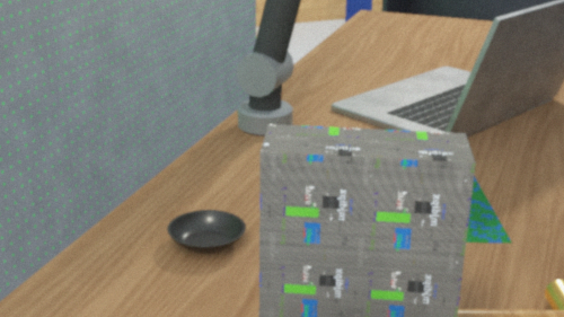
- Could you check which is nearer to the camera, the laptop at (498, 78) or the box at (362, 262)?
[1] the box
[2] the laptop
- 1
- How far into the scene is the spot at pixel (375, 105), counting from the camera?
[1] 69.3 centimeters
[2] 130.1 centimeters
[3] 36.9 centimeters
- 2
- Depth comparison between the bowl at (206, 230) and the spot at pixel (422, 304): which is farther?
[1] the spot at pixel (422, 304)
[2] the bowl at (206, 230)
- 2
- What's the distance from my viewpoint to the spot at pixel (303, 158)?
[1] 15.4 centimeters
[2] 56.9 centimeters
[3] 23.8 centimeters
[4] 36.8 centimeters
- 2
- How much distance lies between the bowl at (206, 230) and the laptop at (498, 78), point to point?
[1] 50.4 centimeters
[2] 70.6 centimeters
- 1
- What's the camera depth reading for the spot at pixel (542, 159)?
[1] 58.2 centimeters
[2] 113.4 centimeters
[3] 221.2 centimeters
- 2
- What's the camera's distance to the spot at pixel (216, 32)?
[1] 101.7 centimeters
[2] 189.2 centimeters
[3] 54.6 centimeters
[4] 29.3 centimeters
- 2
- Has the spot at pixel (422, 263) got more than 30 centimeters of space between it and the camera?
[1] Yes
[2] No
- 1
